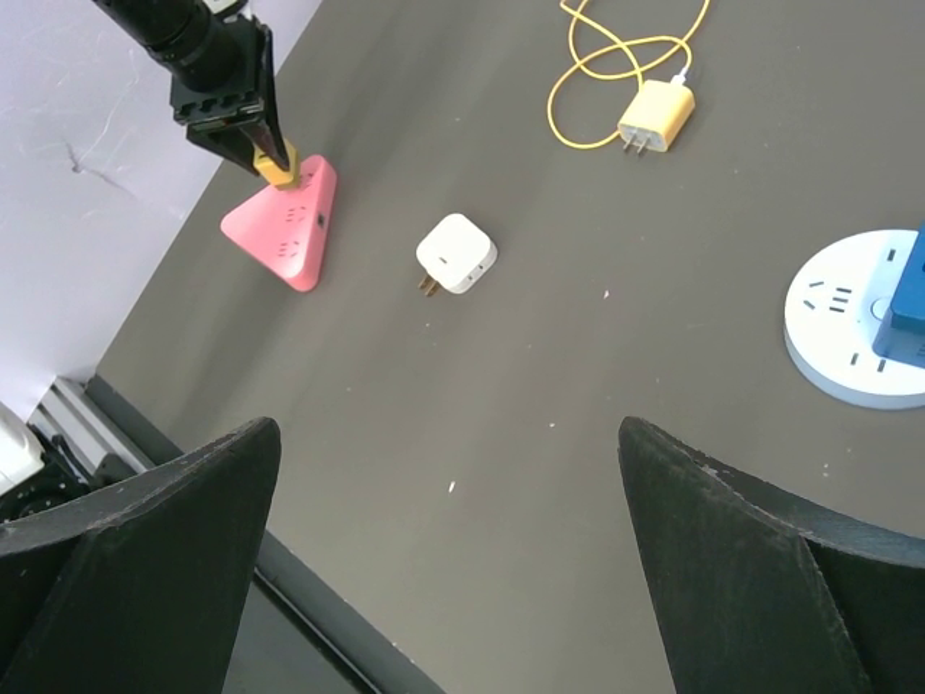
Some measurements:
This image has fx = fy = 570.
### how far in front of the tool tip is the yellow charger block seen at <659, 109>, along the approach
340mm.

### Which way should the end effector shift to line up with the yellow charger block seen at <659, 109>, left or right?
Right.

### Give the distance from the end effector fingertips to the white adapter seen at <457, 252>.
355mm.

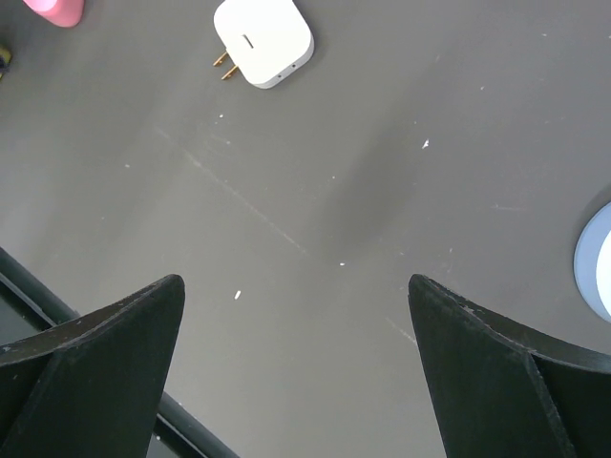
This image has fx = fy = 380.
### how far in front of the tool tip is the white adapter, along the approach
194mm.

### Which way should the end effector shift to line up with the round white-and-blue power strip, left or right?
Right.

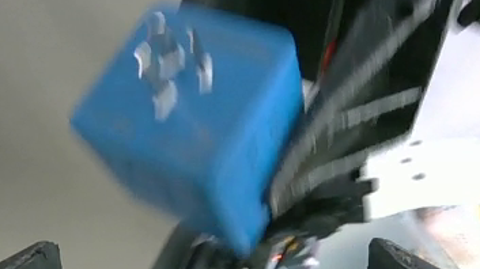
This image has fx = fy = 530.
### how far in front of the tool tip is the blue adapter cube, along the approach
41mm.

